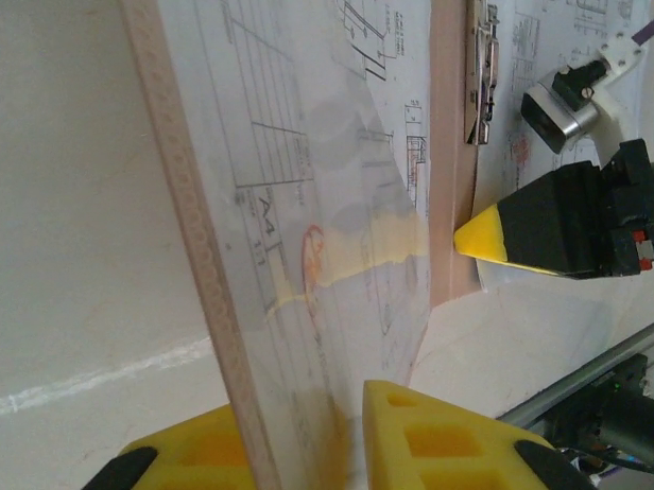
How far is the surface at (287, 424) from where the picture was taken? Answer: 6.9 centimetres
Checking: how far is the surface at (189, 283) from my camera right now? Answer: 18.8 centimetres
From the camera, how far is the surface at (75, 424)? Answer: 17.3 centimetres
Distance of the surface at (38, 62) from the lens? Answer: 14.6 centimetres
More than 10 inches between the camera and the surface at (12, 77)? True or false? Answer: false
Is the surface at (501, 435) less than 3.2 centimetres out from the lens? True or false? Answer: false
